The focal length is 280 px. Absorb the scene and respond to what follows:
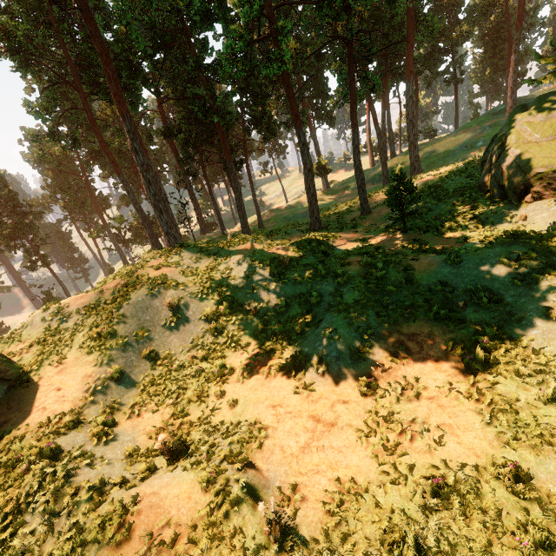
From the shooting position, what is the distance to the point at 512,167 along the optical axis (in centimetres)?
1223

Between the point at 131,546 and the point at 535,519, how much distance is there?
700 centimetres

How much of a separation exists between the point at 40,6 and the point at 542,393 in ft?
130

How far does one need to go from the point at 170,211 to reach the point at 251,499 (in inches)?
1323

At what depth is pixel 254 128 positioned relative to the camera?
3828 cm

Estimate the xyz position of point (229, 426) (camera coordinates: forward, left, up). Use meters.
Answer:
(7.99, 1.39, -4.28)

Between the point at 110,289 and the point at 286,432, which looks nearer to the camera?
the point at 286,432

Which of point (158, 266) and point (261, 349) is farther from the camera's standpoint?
point (158, 266)

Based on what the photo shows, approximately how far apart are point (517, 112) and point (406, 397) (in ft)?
51.8

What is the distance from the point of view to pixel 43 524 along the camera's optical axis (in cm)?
623

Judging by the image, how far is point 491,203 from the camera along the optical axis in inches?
539

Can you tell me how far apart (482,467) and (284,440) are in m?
4.16

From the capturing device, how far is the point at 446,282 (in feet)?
32.3

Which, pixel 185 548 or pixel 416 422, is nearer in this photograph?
pixel 185 548

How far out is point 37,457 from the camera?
7.38 m

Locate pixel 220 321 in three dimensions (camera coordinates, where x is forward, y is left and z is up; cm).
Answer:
(1313, 273, -203)

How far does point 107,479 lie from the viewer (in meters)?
6.70

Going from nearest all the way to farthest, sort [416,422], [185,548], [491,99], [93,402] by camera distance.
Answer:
[185,548], [416,422], [93,402], [491,99]

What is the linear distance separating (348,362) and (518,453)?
13.6 ft

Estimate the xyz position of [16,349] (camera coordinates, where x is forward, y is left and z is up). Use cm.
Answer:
(1298, 1219, -335)

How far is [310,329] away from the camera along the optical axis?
10930 mm

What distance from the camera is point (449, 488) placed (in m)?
4.82

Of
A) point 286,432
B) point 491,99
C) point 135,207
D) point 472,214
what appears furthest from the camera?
point 491,99
